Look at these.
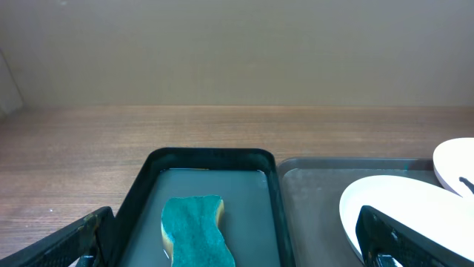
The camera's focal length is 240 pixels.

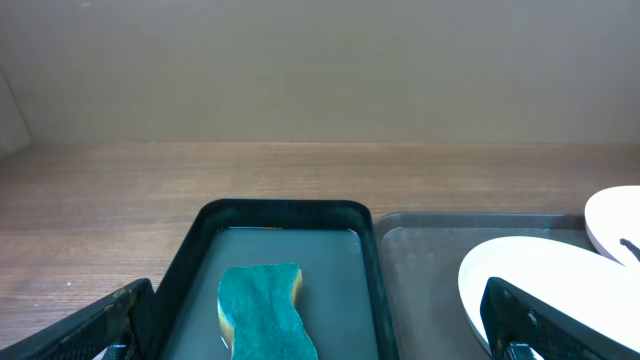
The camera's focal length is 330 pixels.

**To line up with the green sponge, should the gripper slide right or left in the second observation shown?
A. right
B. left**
B

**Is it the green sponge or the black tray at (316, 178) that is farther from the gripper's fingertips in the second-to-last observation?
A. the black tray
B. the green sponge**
A

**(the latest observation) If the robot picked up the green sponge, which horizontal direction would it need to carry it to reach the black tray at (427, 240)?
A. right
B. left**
A

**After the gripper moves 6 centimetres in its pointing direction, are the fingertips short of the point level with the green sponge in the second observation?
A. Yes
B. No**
A

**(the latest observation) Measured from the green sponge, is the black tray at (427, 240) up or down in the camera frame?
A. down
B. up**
B

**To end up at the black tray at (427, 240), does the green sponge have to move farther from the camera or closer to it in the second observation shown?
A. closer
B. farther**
B

